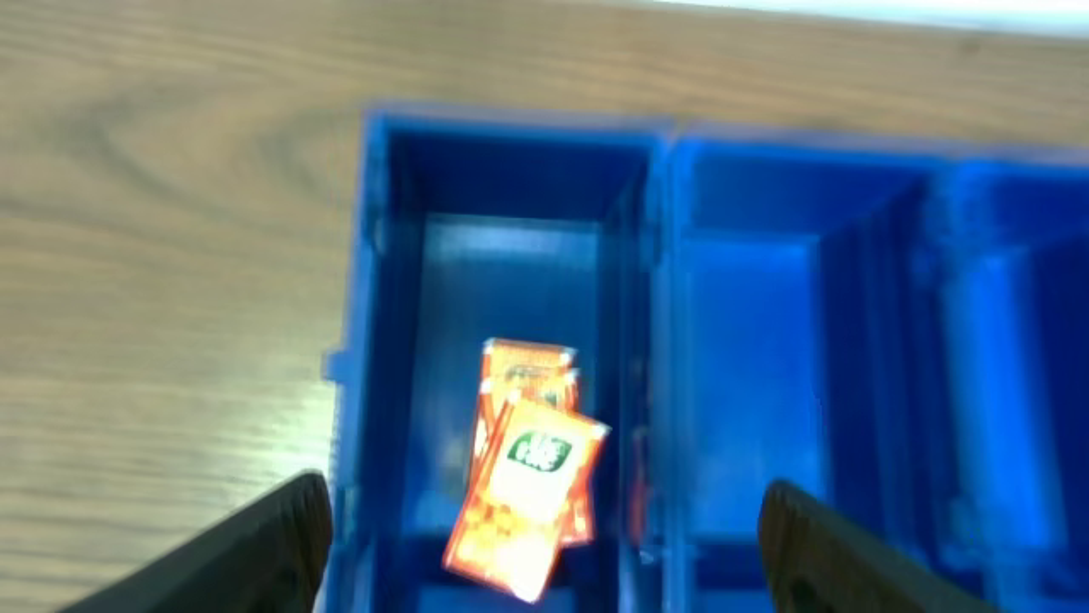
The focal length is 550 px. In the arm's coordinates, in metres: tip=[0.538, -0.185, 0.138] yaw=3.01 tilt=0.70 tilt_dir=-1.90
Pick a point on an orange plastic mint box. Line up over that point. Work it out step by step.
Orange plastic mint box: at (538, 462)
Going straight down, the gripper lands at: (507, 471)
Offset right in the picture: about 0.011 m
Offset up in the picture: about 0.003 m
Picture right, in the arm's axes = (cos(yaw), sin(yaw)) = (cos(3.01), sin(3.01)) = (-0.991, 0.131)
Picture up, in the arm's axes = (-sin(yaw), cos(yaw)) = (-0.131, -0.991)
Move = offset right * picture right + offset up * picture up = 0.011 * (-0.991, 0.131) + 0.003 * (-0.131, -0.991) = (-0.011, -0.002) m
Target = tip + move = (0.538, -0.185) + (-0.011, -0.002) = (0.527, -0.187) m
Length of the move = sqrt((-0.011)^2 + (-0.002)^2) = 0.011 m
Already lined up (within 0.02 m)? 0.011 < 0.02, so yes
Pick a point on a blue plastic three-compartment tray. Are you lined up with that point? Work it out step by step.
Blue plastic three-compartment tray: at (814, 298)
Going straight down, the gripper lands at: (507, 471)
Offset right in the picture: about 0.139 m
Offset up in the picture: about 0.074 m
Picture right, in the arm's axes = (cos(yaw), sin(yaw)) = (cos(3.01), sin(3.01)) = (-0.991, 0.131)
Picture up, in the arm's axes = (-sin(yaw), cos(yaw)) = (-0.131, -0.991)
Move = offset right * picture right + offset up * picture up = 0.139 * (-0.991, 0.131) + 0.074 * (-0.131, -0.991) = (-0.147, -0.055) m
Target = tip + move = (0.538, -0.185) + (-0.147, -0.055) = (0.391, -0.240) m
Length of the move = sqrt((-0.147)^2 + (-0.055)^2) = 0.157 m
Lined up (within 0.02 m)? 0.157 >= 0.02, so no
